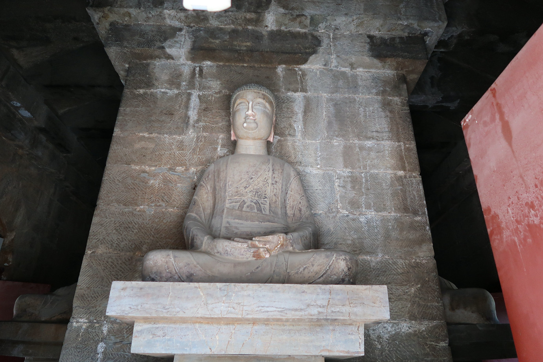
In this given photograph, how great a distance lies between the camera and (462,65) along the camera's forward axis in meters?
6.61

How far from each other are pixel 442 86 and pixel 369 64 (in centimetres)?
292

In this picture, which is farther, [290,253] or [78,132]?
[78,132]

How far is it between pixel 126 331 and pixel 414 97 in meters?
6.17

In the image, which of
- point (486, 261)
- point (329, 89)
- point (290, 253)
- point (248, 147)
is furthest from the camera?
point (486, 261)

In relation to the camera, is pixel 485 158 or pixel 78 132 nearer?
pixel 485 158

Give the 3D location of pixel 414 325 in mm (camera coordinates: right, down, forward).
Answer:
(1268, 1285, 3430)

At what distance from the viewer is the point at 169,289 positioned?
2424 mm

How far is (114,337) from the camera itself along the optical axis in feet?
10.8

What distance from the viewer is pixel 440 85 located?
7027 mm

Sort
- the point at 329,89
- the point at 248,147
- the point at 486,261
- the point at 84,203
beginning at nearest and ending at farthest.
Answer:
the point at 248,147, the point at 329,89, the point at 486,261, the point at 84,203

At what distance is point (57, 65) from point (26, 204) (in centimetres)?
258

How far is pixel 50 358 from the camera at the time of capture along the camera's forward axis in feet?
17.1

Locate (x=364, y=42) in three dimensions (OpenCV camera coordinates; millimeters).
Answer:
(1172, -1754, 4895)

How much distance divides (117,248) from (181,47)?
2.51 metres

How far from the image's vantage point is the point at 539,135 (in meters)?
2.53

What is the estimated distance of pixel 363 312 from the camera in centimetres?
242

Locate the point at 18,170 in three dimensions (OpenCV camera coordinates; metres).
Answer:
(-4.50, -0.19, 6.88)

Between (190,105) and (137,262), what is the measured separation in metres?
1.89

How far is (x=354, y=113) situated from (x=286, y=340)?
9.55 feet

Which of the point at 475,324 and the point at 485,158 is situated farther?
the point at 475,324

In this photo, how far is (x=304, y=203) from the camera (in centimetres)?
362

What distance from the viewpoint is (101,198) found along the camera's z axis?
387cm
